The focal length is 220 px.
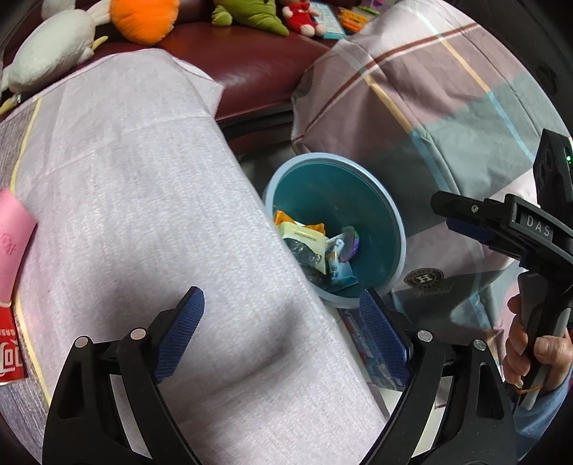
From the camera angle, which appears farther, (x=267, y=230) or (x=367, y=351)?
(x=367, y=351)

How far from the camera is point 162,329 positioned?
0.072 meters

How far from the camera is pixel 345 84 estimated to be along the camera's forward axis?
309 millimetres

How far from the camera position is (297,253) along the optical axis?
363 millimetres

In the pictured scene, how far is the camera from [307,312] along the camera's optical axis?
167 mm

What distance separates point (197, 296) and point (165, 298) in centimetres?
5.0

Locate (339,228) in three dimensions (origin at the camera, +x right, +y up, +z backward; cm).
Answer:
(12.3, 0.8, -44.8)

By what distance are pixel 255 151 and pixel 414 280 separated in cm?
59.6

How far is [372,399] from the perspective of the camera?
15.3cm

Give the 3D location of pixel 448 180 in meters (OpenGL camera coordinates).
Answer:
(0.259, 0.080, -0.258)

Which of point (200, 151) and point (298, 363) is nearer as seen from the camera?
point (298, 363)

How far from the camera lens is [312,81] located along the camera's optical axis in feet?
1.340

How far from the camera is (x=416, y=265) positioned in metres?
0.337

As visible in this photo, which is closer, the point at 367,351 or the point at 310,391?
the point at 310,391

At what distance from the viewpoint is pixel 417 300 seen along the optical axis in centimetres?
39.3

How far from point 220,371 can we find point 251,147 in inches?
25.49

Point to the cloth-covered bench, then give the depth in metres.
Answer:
(124,200), 0.148 metres

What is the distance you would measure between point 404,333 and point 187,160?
20.2 cm
